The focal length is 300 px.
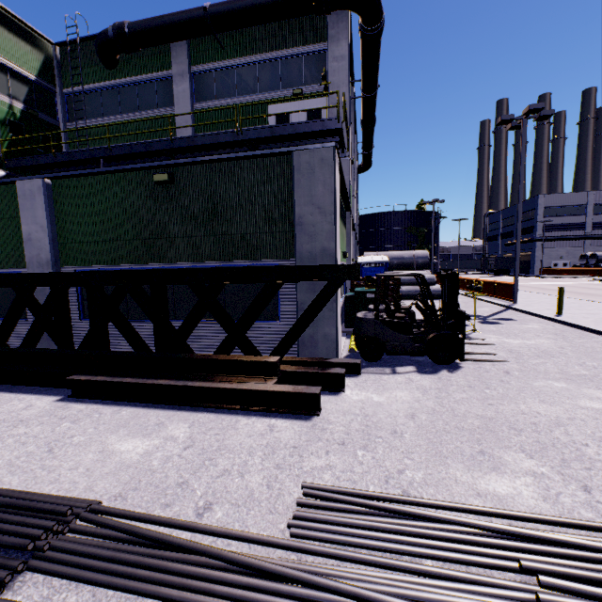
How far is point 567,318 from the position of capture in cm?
1204

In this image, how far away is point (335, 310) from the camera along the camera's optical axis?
705 centimetres

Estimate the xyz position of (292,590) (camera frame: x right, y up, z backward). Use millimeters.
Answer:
(-64, -2074, -2158)

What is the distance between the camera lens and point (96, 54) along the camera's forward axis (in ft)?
53.8

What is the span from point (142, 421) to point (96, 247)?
585 centimetres

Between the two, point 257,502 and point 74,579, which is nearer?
point 74,579

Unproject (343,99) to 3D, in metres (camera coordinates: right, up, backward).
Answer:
(1.58, 7.45, -11.12)

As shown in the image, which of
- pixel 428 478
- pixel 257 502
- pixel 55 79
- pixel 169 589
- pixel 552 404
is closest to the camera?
pixel 169 589

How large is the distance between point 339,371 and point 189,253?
4913mm

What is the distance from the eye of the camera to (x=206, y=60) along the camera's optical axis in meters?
15.2

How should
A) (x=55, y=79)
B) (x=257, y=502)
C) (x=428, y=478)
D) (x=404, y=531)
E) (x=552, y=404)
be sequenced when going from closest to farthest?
(x=404, y=531) → (x=257, y=502) → (x=428, y=478) → (x=552, y=404) → (x=55, y=79)

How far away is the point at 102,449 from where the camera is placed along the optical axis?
13.6ft

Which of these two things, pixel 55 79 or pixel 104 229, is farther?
pixel 55 79

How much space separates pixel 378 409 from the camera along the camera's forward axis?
16.7ft

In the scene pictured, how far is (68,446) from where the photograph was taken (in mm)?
4254

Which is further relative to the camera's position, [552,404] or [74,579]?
[552,404]

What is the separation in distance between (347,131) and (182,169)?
8.41m

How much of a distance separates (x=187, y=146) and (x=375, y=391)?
479 inches

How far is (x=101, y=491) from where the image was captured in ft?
11.0

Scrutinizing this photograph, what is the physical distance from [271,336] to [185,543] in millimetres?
5261

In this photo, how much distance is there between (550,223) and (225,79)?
66.4 metres

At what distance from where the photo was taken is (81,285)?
718cm

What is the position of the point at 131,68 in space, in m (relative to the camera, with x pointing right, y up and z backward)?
(-9.08, 12.45, -16.09)
